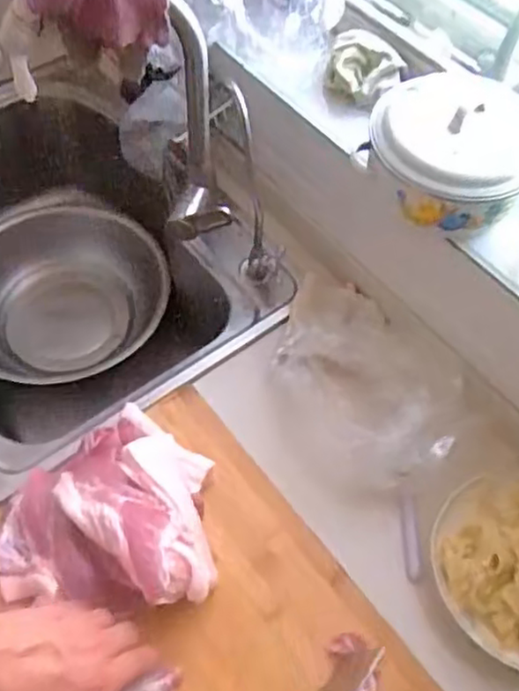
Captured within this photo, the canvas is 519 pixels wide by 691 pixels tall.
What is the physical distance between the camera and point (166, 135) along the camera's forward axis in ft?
2.824

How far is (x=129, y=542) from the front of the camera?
0.578 m

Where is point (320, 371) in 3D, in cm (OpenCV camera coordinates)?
(6.9, 3.0, 78.7)

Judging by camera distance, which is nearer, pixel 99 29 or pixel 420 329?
pixel 99 29

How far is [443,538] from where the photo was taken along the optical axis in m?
0.671

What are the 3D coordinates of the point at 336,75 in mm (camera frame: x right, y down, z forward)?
(85, -301, 751)

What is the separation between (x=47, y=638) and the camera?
1.677 ft

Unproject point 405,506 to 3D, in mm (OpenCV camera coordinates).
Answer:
(140, 154, 674)

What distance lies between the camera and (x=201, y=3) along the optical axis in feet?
2.597

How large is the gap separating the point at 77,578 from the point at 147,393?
21.8 cm

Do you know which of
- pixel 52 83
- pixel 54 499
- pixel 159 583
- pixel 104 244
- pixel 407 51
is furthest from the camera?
pixel 104 244

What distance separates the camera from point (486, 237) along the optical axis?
0.669 m

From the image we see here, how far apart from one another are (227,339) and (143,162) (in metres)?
0.296

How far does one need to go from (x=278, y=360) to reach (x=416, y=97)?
1.026 feet

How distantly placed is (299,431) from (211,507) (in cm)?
14.4

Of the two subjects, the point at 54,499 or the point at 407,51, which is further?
the point at 407,51

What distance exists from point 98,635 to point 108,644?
11 millimetres

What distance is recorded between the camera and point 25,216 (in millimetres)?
1079

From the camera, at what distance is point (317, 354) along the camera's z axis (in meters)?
0.777

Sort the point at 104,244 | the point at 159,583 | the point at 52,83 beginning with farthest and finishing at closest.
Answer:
the point at 104,244 → the point at 52,83 → the point at 159,583

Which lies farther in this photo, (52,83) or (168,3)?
(52,83)

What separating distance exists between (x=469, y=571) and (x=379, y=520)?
11.1 cm

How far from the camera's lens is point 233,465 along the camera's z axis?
69.2cm
